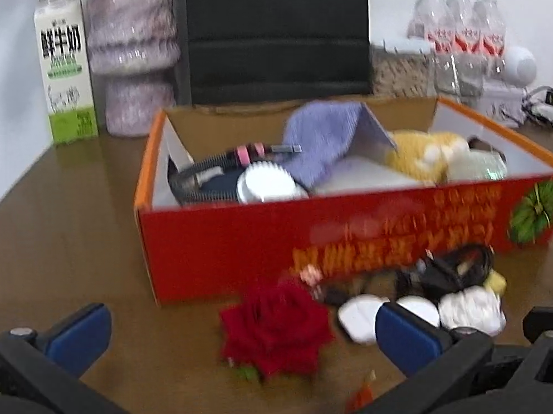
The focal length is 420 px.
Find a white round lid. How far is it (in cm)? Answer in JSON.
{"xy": [268, 182], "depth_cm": 29.0}
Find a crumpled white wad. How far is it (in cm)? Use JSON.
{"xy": [471, 310], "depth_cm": 21.1}
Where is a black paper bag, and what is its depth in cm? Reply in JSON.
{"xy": [276, 4], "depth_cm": 52.0}
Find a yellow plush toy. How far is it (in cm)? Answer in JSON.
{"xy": [426, 154], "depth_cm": 33.9}
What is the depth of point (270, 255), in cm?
24.9
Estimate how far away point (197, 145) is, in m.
0.45
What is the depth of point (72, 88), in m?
0.56
